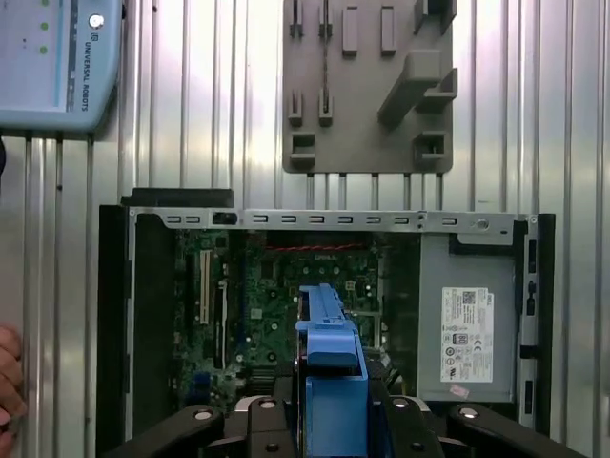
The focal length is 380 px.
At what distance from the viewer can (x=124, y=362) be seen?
302 millimetres

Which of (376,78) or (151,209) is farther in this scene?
(376,78)

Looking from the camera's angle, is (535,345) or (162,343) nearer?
(535,345)

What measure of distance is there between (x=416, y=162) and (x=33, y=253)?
495 millimetres

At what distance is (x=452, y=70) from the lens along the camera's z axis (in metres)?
0.427

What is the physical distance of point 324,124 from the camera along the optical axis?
45.8 centimetres

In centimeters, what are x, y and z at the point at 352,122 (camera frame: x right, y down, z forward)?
(6.1, -13.6, 46.4)

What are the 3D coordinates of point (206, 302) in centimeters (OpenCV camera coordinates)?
(-11.3, 8.1, 44.3)

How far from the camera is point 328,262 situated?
0.451m

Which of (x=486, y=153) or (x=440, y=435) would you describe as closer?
(x=440, y=435)

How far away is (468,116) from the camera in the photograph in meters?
0.469

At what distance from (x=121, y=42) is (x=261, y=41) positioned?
180 mm

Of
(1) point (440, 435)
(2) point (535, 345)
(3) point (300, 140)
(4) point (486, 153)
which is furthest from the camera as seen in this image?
(4) point (486, 153)

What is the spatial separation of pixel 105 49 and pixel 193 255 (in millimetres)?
262

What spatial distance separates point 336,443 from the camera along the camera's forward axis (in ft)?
0.413

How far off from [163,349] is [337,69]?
38.5 cm

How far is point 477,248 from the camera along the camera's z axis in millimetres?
304

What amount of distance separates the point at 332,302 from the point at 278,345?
26.7cm

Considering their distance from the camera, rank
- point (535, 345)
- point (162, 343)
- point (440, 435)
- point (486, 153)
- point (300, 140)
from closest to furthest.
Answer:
1. point (440, 435)
2. point (535, 345)
3. point (162, 343)
4. point (300, 140)
5. point (486, 153)

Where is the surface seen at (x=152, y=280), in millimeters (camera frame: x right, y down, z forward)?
(-143, 45, 360)

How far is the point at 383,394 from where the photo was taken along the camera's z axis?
121mm

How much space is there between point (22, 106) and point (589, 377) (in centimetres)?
76.7

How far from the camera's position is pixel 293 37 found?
466 mm
